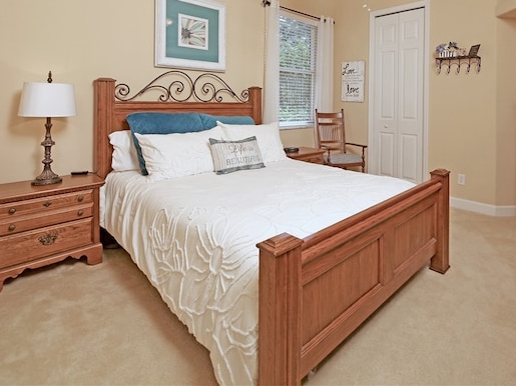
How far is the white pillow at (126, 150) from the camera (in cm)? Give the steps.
Edge pixels: (122, 130), (125, 171)
True size ~ 33.2 cm
Size in the image = sqrt((125 - 122)**2 + (171 - 130)**2) = 41 px
Focal length ~ 360 px
Distance from the camera = focal length * true size / size in the image = 360 * 33.2 / 41 = 291.5 cm
